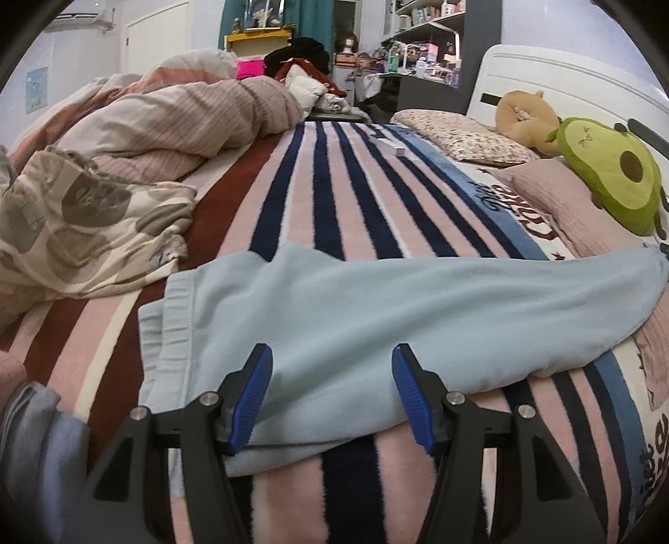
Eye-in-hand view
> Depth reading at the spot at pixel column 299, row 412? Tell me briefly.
About 13.3 centimeters.
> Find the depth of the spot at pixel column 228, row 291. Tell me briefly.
I'd say 19.5 centimeters.
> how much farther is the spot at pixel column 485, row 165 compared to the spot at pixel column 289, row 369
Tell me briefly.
by 46.1 centimeters
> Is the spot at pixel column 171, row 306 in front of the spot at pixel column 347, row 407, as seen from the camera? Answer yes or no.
No
